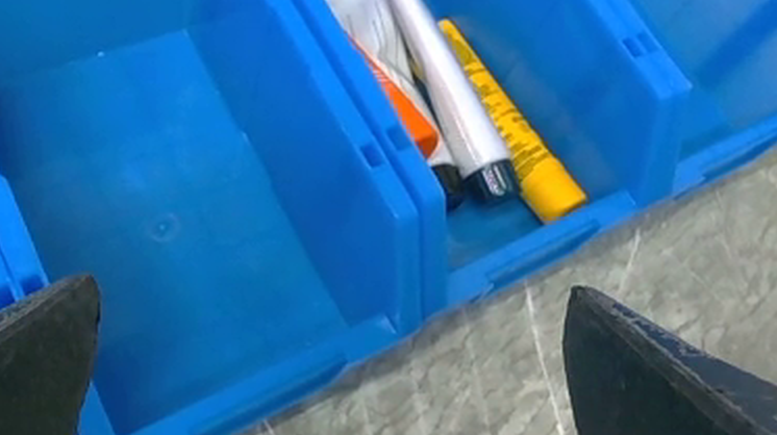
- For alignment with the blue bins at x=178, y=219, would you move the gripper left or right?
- Left
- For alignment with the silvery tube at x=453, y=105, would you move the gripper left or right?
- Right
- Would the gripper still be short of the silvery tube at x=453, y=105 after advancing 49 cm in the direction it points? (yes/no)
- No
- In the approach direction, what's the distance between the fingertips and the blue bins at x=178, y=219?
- 183 mm
